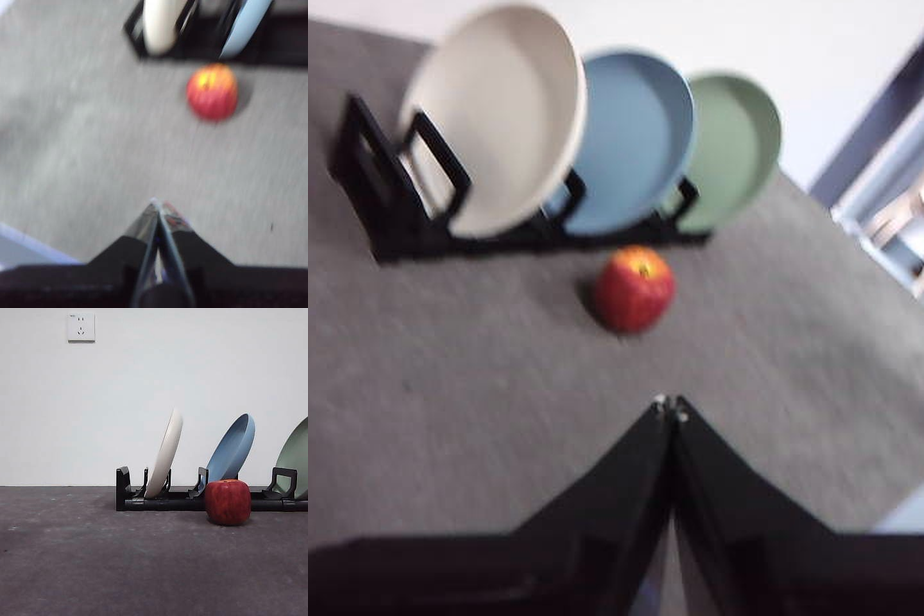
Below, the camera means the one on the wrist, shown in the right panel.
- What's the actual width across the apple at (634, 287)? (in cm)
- around 6.5 centimetres
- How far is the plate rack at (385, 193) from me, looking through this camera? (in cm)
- around 48.5 centimetres
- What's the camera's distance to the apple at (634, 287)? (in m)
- around 0.510 metres
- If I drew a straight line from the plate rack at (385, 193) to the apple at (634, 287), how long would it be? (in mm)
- around 210 millimetres
